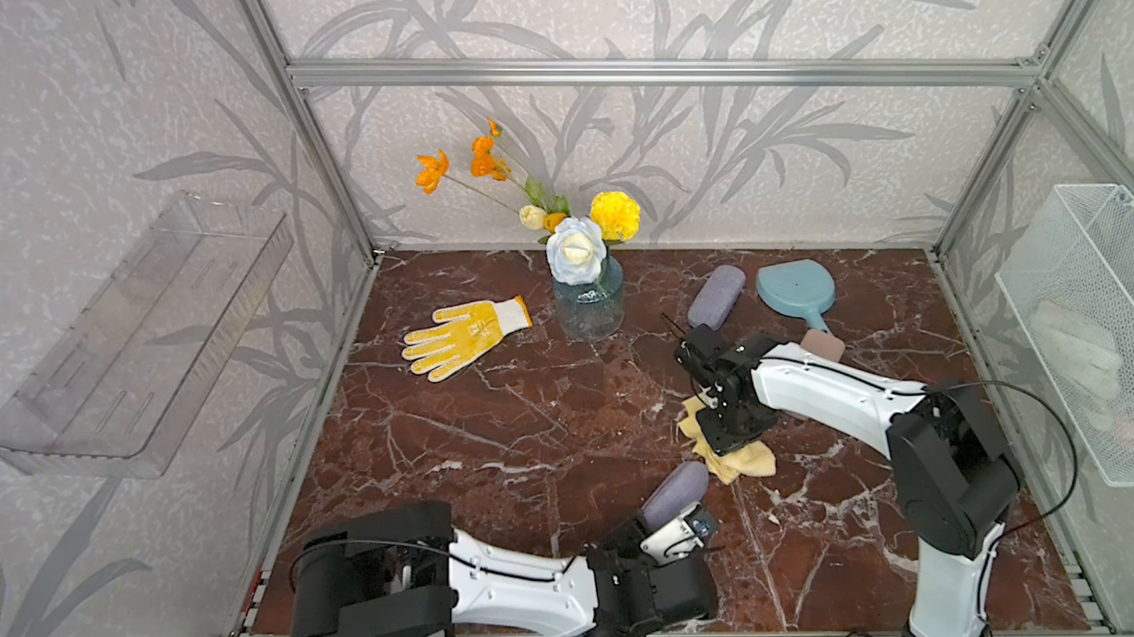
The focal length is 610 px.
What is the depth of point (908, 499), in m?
0.527
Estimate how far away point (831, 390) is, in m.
0.590
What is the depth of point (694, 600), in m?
0.627
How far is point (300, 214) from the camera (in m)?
1.047
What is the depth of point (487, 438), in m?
0.967
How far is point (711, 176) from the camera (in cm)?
115.4
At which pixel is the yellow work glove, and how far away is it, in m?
(460, 333), 1.095 m
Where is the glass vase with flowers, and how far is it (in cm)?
(585, 271), 78.0 cm
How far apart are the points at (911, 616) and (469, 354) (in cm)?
75.0
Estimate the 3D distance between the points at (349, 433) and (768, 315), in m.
0.749
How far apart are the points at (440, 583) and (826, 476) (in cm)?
65.1
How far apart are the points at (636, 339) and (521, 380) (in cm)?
21.4
